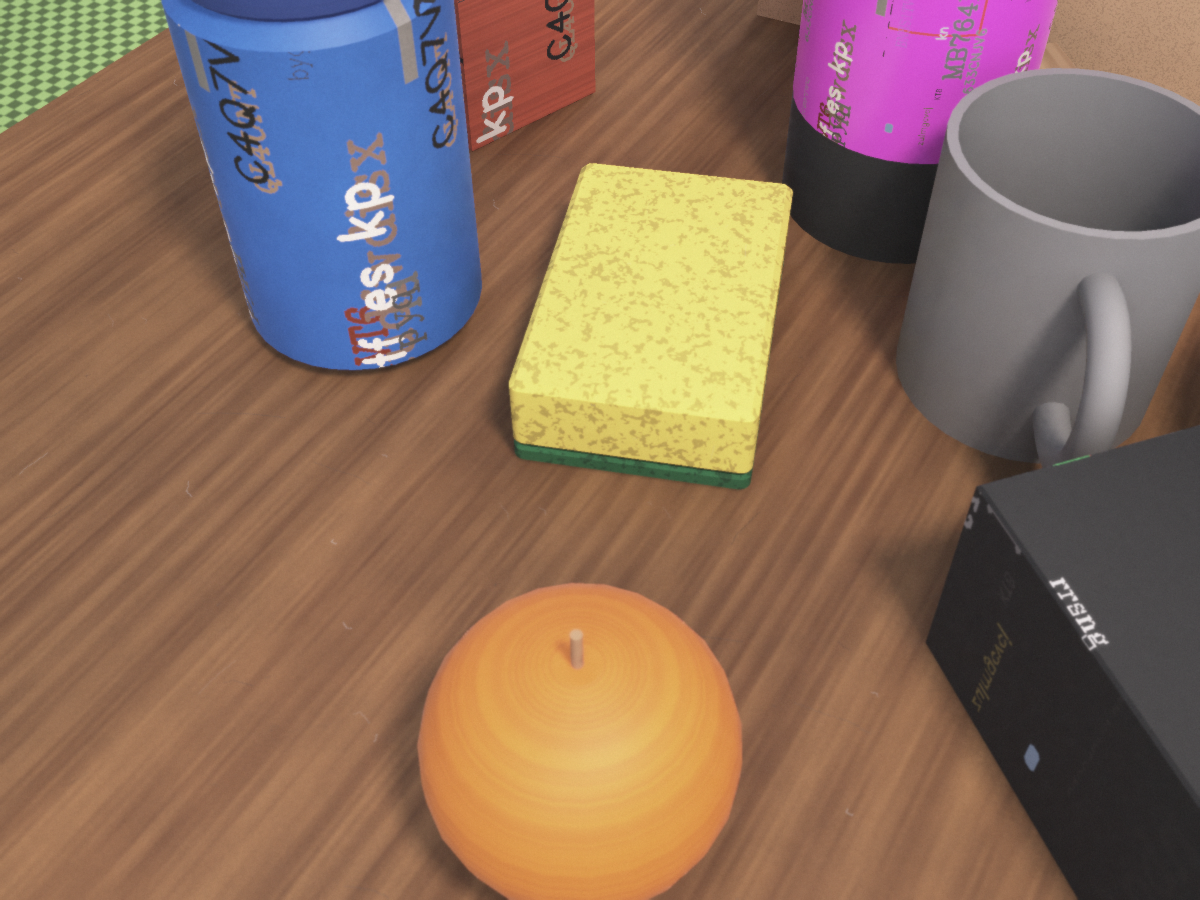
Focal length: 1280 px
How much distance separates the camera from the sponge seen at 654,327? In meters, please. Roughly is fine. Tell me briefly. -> Roughly 0.36 m from the viewpoint.
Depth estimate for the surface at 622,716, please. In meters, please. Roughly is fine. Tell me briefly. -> Somewhere near 0.24 m.
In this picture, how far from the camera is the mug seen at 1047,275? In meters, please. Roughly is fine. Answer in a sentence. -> The depth is 0.32 m.
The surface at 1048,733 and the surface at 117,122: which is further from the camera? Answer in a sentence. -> The surface at 117,122, it's more distant.
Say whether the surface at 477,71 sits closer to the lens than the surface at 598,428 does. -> no
